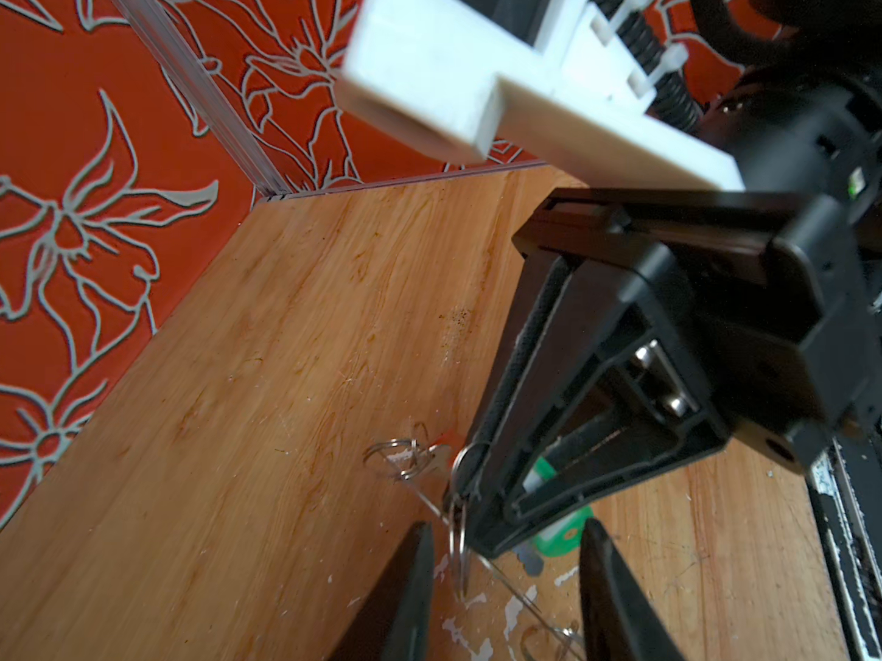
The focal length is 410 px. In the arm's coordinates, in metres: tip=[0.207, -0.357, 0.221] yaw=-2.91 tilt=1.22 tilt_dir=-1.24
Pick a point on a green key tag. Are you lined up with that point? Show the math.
Green key tag: at (560, 537)
Going straight down, the gripper lands at: (594, 641)
Gap right in the picture ≈ 0.007 m (measured parallel to the ground, though from here the point appears left of the landing spot)
Gap up in the picture ≈ 0.013 m
Picture right, in the arm's axes = (cos(yaw), sin(yaw)) = (cos(-2.91), sin(-2.91)) = (-0.973, -0.230)
Picture up, in the arm's axes = (-sin(yaw), cos(yaw)) = (0.230, -0.973)
Move = gap right × picture right + gap up × picture up = 0.007 × (-0.973, -0.230) + 0.013 × (0.230, -0.973) = (-0.004, -0.014) m
Goal = tip + move = (0.207, -0.357) + (-0.004, -0.014) = (0.203, -0.371) m
Length of the move = √((-0.004)² + (-0.014)²) = 0.015 m
Lined up (within 0.02 m)? 0.015 < 0.02, so yes
